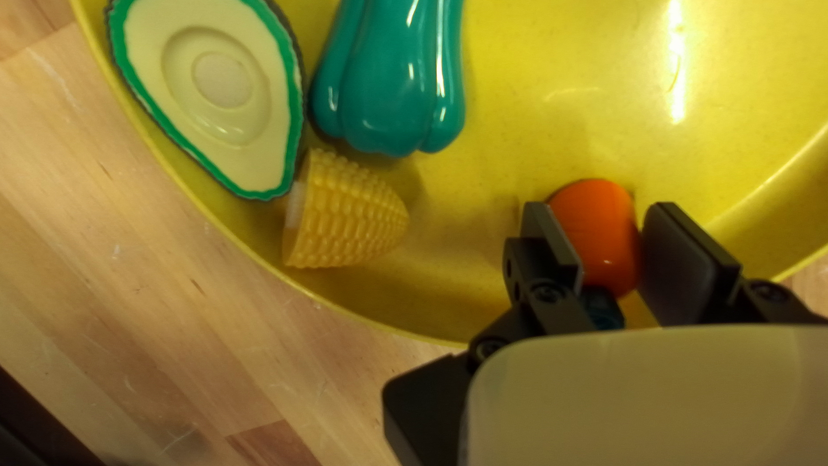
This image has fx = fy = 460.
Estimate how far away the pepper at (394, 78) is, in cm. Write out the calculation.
True size: about 4.2 cm
Opposite edges: (315, 78), (462, 78)
Size in pixels = 462 - 315 = 147 px
Distance = focal length * true size / size in pixels = 460 * 4.2 / 147 = 13.1 cm
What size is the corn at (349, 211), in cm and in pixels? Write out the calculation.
True size: about 4.0 cm
Opposite edges: (286, 206), (409, 217)
Size in pixels = sqrt((409 - 286)^2 + (217 - 206)^2) = 123 px
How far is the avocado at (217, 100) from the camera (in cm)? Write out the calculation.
True size: about 4.4 cm
Opposite edges: (140, 100), (301, 100)
Size in pixels = 301 - 140 = 161 px
Distance = focal length * true size / size in pixels = 460 * 4.4 / 161 = 12.6 cm
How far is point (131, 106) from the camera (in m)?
0.127
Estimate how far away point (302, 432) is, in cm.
22.9
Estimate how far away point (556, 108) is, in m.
0.149
